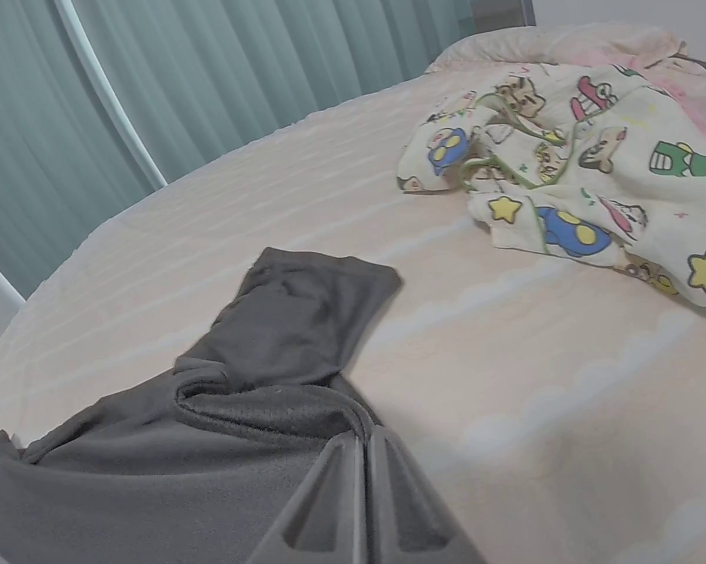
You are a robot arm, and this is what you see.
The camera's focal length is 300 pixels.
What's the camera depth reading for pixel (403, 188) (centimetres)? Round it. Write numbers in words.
Twenty-nine centimetres
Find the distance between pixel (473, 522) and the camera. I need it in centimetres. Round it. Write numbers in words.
Nine centimetres
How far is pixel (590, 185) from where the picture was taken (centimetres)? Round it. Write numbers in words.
Seventeen centimetres
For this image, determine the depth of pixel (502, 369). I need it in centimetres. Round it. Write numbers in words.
Fourteen centimetres
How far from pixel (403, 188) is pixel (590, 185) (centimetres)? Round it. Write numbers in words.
Seventeen centimetres
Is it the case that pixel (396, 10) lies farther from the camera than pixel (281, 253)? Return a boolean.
True
